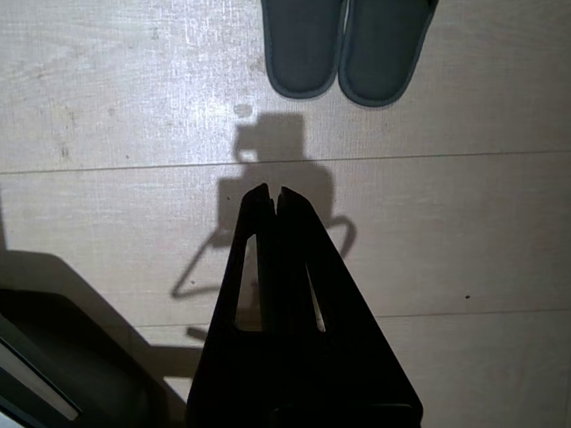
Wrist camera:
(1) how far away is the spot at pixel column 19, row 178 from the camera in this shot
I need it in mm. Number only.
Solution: 466
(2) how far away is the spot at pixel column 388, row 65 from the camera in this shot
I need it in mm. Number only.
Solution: 472
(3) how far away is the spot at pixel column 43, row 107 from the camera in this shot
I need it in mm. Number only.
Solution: 454
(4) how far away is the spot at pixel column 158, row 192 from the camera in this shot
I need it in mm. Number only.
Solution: 487
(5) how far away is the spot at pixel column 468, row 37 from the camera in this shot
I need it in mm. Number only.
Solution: 490
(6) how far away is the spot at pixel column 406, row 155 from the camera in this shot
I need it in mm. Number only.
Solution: 510
